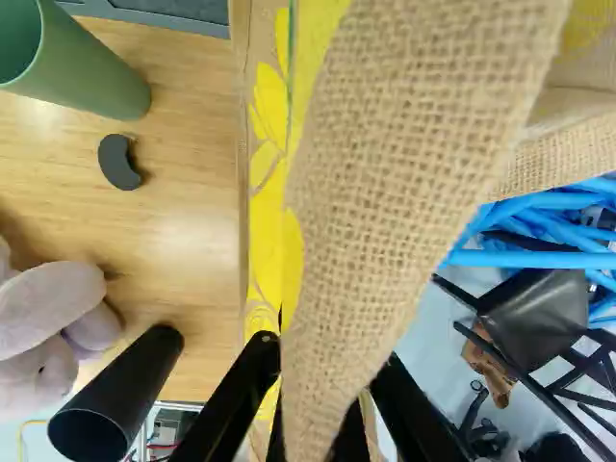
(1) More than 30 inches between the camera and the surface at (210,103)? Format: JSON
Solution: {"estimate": false}
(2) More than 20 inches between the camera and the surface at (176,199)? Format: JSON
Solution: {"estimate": false}
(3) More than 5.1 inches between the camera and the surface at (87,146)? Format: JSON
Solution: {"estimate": true}
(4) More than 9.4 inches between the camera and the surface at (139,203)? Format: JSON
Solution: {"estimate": true}
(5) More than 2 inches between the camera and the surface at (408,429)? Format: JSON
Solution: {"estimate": true}
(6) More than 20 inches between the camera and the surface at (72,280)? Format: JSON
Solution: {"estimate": false}
